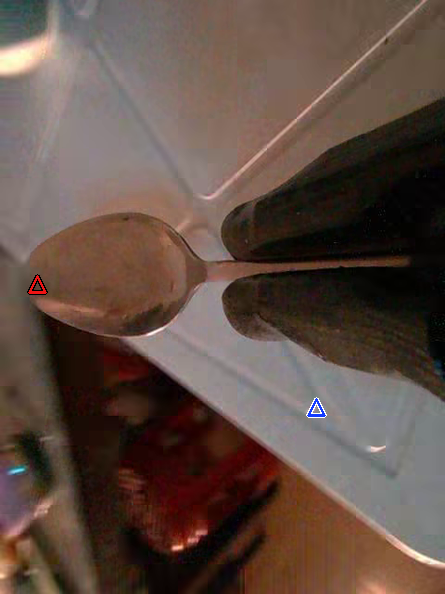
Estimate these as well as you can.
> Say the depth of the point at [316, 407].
13.0 cm
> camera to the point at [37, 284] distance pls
12.5 cm
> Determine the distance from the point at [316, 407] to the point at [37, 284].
10.4 cm
